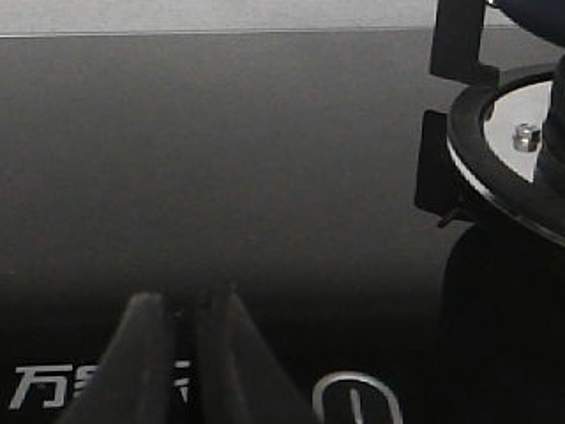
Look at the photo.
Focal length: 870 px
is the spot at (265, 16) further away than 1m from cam Nope
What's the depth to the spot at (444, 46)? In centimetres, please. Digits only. 38.9
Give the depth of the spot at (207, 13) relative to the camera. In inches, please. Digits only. 20.1
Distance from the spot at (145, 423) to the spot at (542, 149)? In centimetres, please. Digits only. 28.2
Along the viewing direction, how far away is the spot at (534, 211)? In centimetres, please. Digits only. 30.7
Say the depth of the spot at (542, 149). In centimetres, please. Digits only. 33.5
